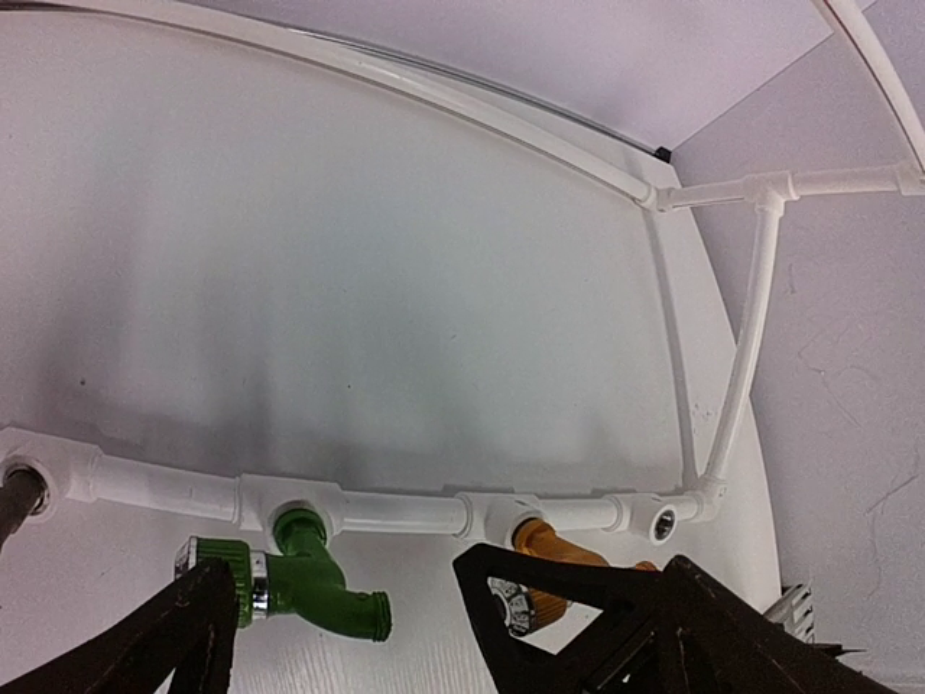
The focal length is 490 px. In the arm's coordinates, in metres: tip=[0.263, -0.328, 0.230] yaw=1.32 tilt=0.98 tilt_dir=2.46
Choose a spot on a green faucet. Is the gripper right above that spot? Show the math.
Green faucet: at (299, 581)
Going straight down, the gripper lands at: (305, 558)
Offset right in the image ≈ -0.004 m
Offset up in the image ≈ -0.009 m
Image right, in the arm's axes = (cos(yaw), sin(yaw)) = (cos(1.32), sin(1.32)) = (0.248, 0.969)
Image up, in the arm's axes = (-sin(yaw), cos(yaw)) = (-0.969, 0.248)
Move = offset right * image right + offset up * image up = -0.004 * (0.248, 0.969) + (-0.009) * (-0.969, 0.248) = (0.008, -0.006) m
Target = tip + move = (0.263, -0.328) + (0.008, -0.006) = (0.271, -0.334) m
Length of the move = sqrt(0.008^2 + (-0.006)^2) = 0.010 m
Lined up (within 0.02 m)? 0.010 < 0.02, so yes
